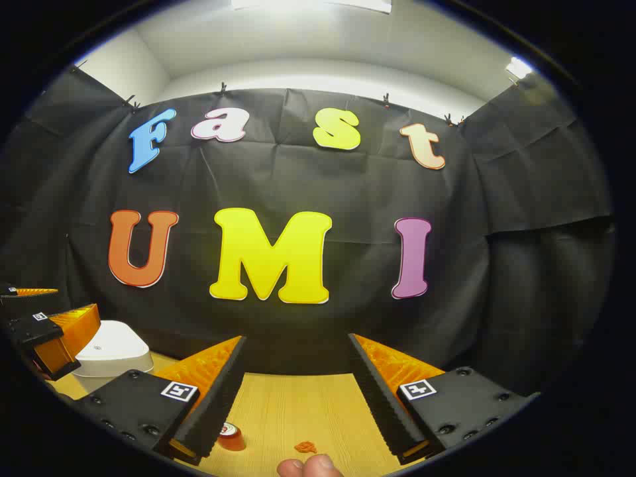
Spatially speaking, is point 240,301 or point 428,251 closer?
point 240,301

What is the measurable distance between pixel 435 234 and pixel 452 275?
7.68 inches

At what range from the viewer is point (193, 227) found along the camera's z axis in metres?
0.56

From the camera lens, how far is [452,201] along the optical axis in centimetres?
74.6

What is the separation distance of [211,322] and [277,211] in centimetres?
43.7

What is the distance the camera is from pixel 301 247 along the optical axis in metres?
0.60

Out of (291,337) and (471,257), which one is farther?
(471,257)

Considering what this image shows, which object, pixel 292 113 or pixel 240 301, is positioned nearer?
pixel 240 301

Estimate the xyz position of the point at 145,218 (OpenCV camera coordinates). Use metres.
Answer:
(-0.559, -0.083, 0.524)

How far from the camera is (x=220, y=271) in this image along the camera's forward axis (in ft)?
1.83

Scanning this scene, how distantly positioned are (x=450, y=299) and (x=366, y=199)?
542 mm

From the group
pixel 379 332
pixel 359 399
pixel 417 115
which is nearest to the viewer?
pixel 359 399

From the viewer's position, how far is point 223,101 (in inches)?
26.00

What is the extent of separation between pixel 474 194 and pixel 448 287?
0.51m

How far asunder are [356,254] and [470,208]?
0.61 meters

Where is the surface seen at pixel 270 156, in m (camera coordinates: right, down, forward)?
(-0.153, -0.313, 0.653)

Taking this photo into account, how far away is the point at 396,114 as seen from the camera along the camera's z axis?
0.82 metres

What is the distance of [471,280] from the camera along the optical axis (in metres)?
0.70

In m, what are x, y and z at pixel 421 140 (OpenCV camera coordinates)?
(0.492, -0.517, 0.806)

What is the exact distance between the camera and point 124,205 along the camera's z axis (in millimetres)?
498

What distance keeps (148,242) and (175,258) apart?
12.5cm

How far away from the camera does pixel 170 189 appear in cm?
56.2

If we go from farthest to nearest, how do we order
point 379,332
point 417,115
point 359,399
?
point 417,115, point 379,332, point 359,399
